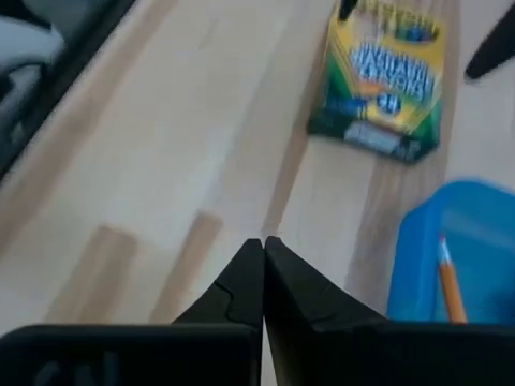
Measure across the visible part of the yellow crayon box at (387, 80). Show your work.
Actual span ~ 7.2 cm
Opposite edges: (324, 67), (441, 91)
Span in the image = sqrt((441 - 324)**2 + (91 - 67)**2) = 119 px
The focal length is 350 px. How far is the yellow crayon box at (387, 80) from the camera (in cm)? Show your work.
Depth = focal length * actual span / span in the image = 350 * 7.2 / 119 = 21.2 cm
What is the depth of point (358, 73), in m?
0.199
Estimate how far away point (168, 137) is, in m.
0.199
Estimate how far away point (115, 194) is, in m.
0.182
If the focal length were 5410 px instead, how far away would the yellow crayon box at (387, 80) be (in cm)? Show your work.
Depth = focal length * actual span / span in the image = 5410 * 7.2 / 119 = 327.3 cm
